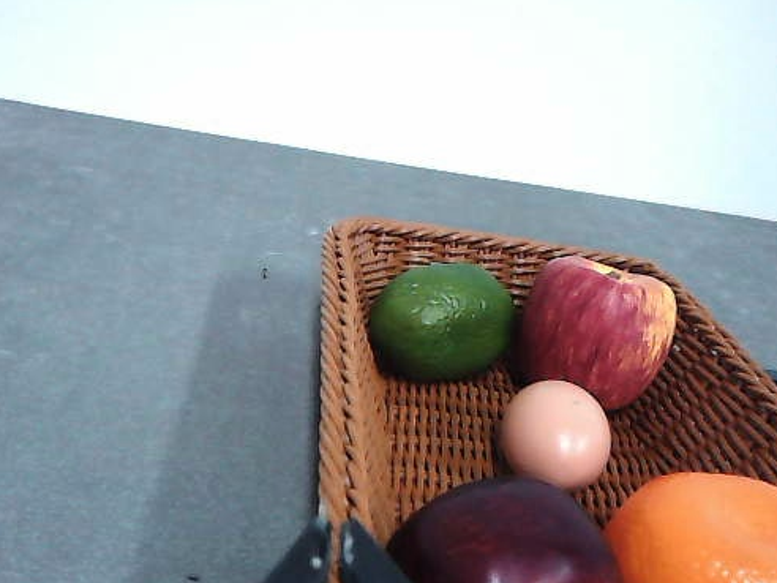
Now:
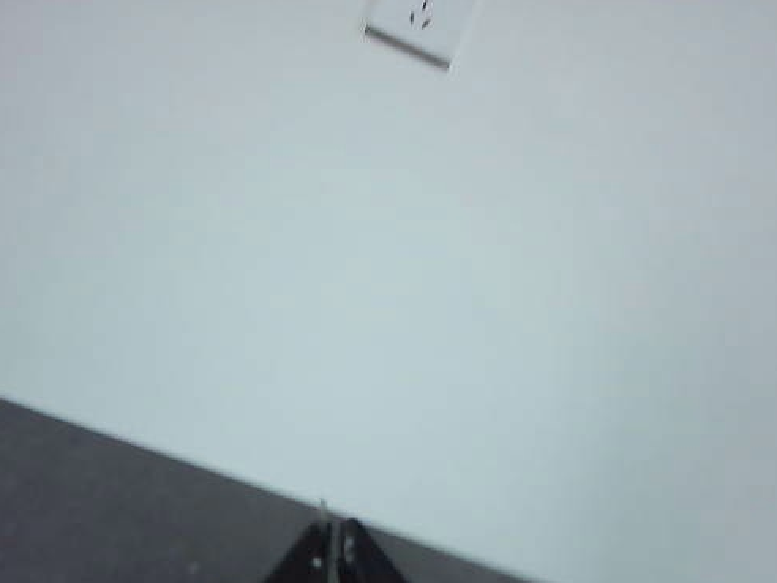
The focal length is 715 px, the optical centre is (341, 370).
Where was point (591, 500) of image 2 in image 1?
[756, 95]
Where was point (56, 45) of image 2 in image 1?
out of view
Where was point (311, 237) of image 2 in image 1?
out of view
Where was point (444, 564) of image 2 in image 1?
[584, 203]
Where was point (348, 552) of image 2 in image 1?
on the gripper
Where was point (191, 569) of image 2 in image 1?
[311, 232]
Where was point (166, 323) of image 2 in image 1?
out of view
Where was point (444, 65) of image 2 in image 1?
out of view
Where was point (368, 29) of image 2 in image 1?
out of view
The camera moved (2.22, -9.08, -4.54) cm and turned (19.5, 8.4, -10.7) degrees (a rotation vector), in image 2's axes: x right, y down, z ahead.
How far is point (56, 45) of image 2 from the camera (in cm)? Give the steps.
In image 1: out of view, so can't triangulate
Depth ≈ 67.0 cm
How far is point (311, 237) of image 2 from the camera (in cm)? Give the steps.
In image 1: out of view, so can't triangulate
Depth ≈ 72.8 cm
